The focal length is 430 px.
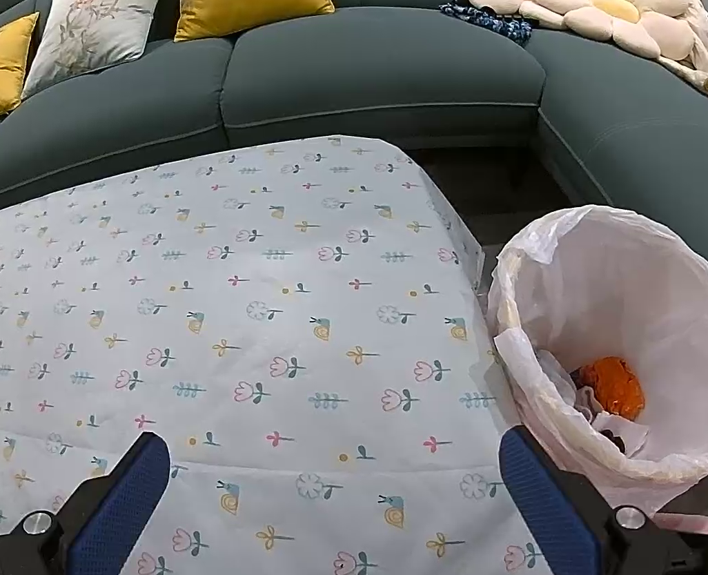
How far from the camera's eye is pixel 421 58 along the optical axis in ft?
2.59

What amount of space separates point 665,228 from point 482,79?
1.961 feet

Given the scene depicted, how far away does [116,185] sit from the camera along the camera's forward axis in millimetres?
444

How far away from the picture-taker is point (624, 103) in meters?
0.67

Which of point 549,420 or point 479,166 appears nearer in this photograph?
point 549,420

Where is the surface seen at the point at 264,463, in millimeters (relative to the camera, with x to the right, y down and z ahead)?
(-55, 108, 243)

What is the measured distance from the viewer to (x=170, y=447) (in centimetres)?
24.7

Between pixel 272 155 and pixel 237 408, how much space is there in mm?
299

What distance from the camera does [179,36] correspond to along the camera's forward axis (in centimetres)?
95.0

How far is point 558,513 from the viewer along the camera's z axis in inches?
3.01

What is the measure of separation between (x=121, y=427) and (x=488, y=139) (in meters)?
0.92

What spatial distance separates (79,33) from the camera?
0.82 metres

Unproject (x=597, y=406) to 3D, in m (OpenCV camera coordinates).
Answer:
(0.279, 0.130, 0.414)

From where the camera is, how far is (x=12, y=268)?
0.37m

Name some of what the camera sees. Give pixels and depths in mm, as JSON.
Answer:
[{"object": "worktop", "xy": [205, 331], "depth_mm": 307}, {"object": "teal sofa", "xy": [371, 83], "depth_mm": 780}]

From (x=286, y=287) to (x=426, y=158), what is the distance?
3.219 ft

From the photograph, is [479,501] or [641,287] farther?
[641,287]

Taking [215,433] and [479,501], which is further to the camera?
[215,433]
